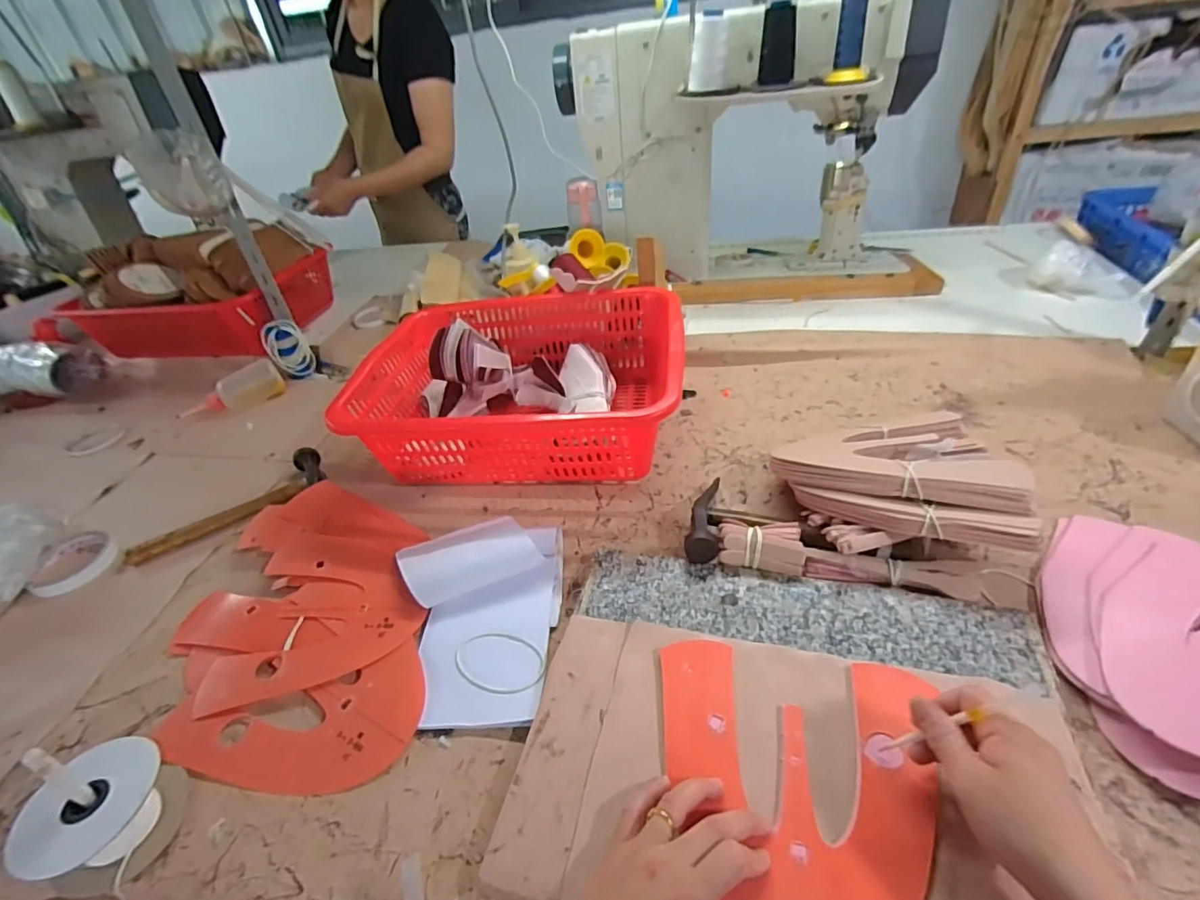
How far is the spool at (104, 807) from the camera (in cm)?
41.1
